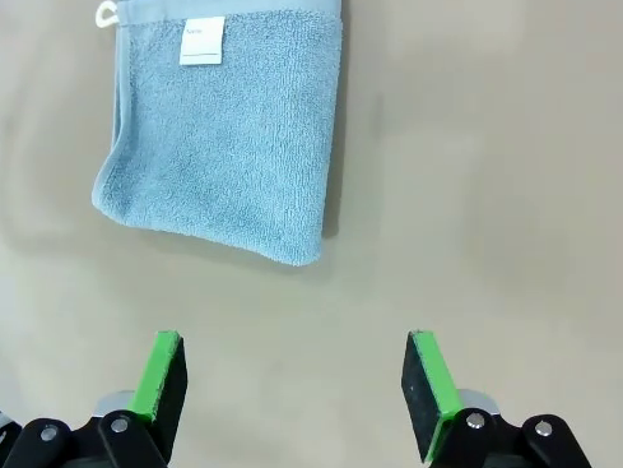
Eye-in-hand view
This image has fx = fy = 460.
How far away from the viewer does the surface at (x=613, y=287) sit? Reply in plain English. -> 24.1 cm or so.
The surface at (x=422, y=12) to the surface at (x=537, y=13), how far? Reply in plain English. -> They're about 6.8 cm apart.
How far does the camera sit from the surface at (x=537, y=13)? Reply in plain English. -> Around 22.1 cm.
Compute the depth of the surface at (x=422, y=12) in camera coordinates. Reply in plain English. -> Its depth is about 24.3 cm.
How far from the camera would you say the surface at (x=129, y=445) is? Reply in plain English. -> 8.7 cm.
